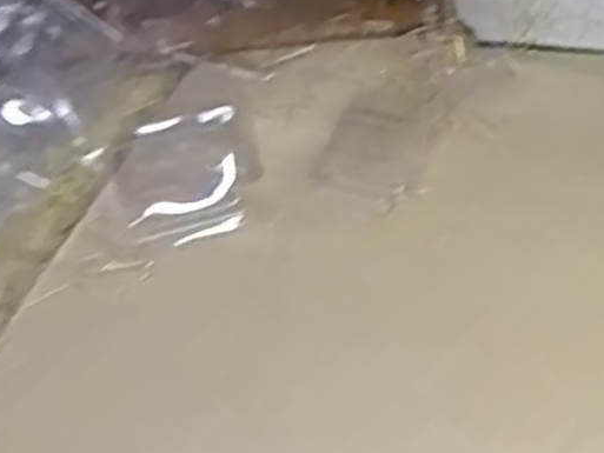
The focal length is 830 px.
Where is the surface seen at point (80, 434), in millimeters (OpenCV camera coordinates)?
(-110, 109, 479)

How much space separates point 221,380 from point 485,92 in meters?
0.287

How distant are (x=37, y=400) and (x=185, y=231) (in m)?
0.125

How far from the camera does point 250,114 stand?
61.8 centimetres

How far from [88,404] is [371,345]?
0.153m

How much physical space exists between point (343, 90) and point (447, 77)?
0.082m

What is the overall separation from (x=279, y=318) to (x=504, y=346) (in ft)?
0.430

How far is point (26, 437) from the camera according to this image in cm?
48.2

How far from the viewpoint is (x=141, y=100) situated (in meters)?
0.645

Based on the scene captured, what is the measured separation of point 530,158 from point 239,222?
0.662 ft

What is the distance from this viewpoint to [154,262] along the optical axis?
1.761ft

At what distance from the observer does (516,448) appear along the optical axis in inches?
16.81

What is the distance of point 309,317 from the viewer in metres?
0.497

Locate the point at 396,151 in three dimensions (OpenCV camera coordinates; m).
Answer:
(0.068, -0.052, 0.576)

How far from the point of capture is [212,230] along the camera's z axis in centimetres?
54.7

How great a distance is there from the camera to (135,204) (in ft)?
1.906

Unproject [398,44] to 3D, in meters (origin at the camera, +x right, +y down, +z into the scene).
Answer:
(0.080, -0.146, 0.662)

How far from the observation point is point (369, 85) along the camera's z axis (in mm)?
622
